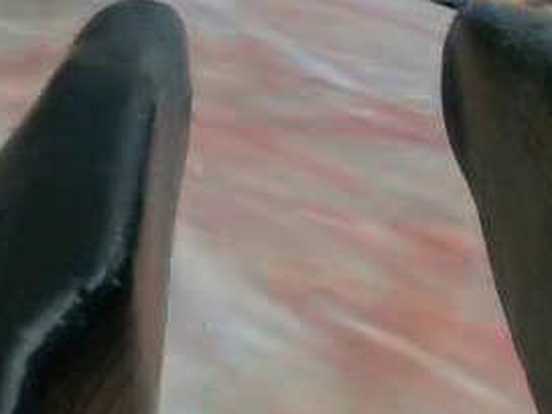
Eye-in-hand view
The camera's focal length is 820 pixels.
1. What's the camera depth reading for the surface at [463, 51] (metres)?
The depth is 0.094 meters.
2. How much greater is the camera distance to the surface at [214, 49] than to the surface at [244, 283] (metres)?
0.226 meters more distance.
3. Let me know the depth of the surface at [339, 112]. (Unit: metres)
About 0.527 meters.
4. What depth would a depth sensor at the camera report for the surface at [394, 346] (metres)?
Close to 0.322 meters.
5. what is distance of the surface at [404, 317] to the camera
(Unit: metres)
0.342 meters from the camera.
